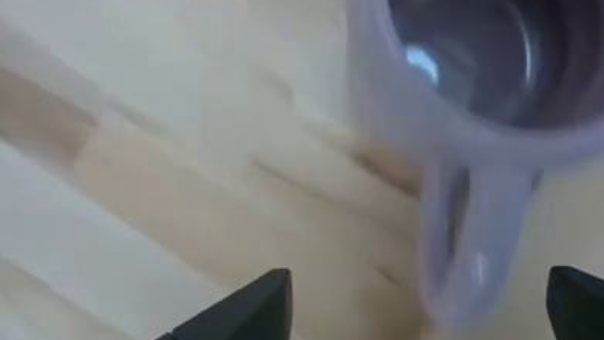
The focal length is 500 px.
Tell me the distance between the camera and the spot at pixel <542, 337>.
162 mm
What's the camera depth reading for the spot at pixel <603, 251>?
158 mm
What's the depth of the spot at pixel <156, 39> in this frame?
222 mm
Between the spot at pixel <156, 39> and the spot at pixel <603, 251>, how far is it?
193 mm
